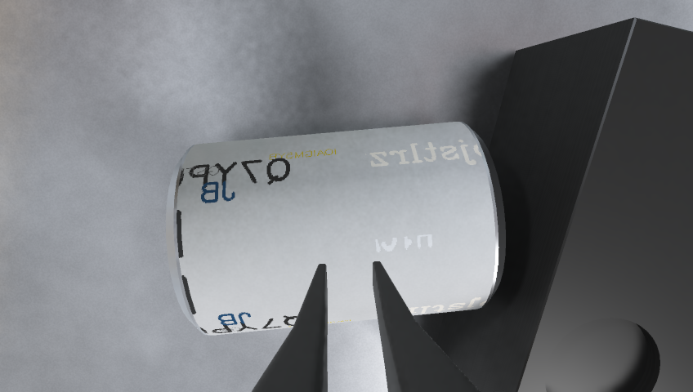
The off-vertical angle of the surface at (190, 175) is 38°.
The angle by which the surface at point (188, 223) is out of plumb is 68°.
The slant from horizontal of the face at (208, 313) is 27°.
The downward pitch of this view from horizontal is 78°.
